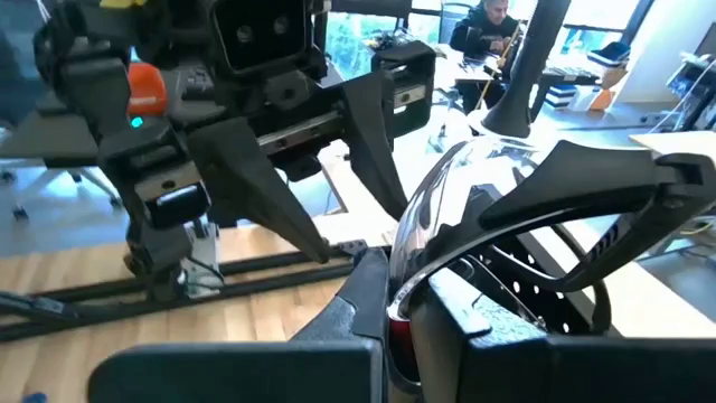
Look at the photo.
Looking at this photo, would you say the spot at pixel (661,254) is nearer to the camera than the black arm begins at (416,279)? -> no
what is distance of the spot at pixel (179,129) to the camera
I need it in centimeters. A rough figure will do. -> About 18 centimeters from the camera.
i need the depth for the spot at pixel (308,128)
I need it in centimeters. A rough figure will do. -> 20 centimeters or so.
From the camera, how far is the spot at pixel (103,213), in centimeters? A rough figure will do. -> The depth is 188 centimeters.
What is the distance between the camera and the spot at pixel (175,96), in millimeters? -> About 876 millimeters from the camera.
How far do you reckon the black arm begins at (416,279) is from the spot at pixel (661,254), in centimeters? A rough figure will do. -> roughly 289 centimeters
